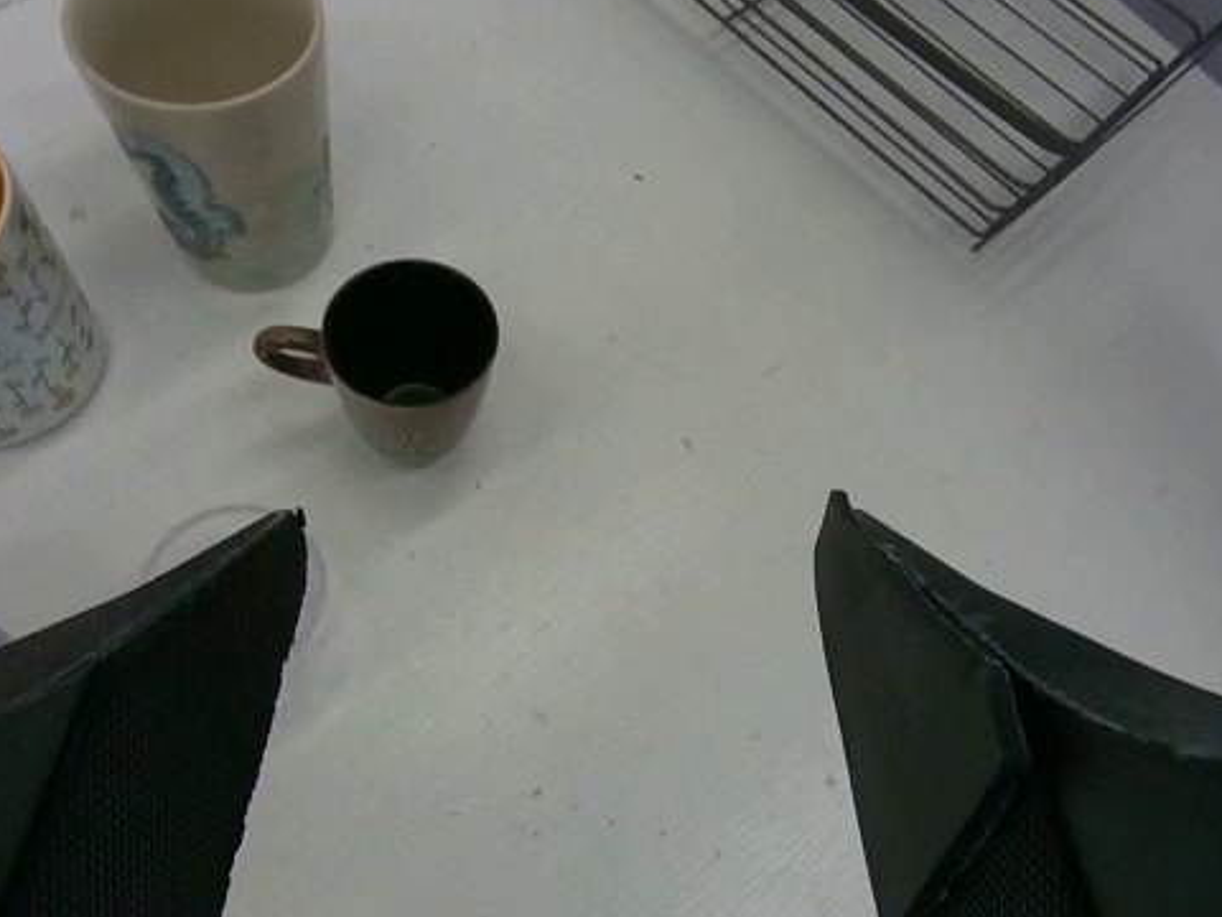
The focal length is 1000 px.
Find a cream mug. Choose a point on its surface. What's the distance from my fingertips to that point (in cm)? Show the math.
Where the fingertips would meet: pixel (559, 580), depth ≈ 14.8 cm
Cream mug: pixel (194, 26), depth ≈ 40.5 cm
Forward = object depth - fingertip depth = 40.5 - 14.8 = 25.7 cm
Right of the fingertips ≈ -16.5 cm
Down from the fingertips ≈ -18.4 cm
Straight-line distance = √(forward² + right² + down²) = √(25.7² + (-16.5)² + (-18.4)²) = 35.7 cm
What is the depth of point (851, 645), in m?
0.132
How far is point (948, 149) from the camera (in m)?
0.581
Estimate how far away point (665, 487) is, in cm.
46.3
